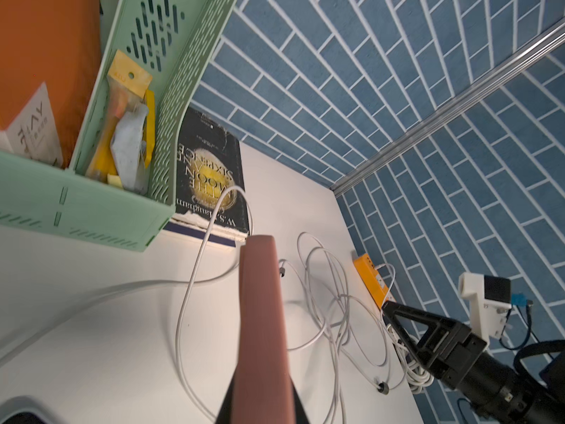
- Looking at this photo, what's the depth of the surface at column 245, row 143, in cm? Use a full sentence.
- Relative to the camera, the surface at column 245, row 143 sits at a depth of 56.3cm.
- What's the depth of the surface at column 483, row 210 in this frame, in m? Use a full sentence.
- The surface at column 483, row 210 is at a depth of 0.617m.
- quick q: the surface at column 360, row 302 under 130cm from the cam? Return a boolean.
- true
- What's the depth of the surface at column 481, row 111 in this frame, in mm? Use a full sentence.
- The z-distance from the camera to the surface at column 481, row 111 is 659mm.
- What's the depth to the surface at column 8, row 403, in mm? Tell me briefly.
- The surface at column 8, row 403 sits 143mm from the camera.
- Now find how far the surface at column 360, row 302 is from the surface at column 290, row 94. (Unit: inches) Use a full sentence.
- As the crow flies, the surface at column 290, row 94 to the surface at column 360, row 302 is 19.1in.
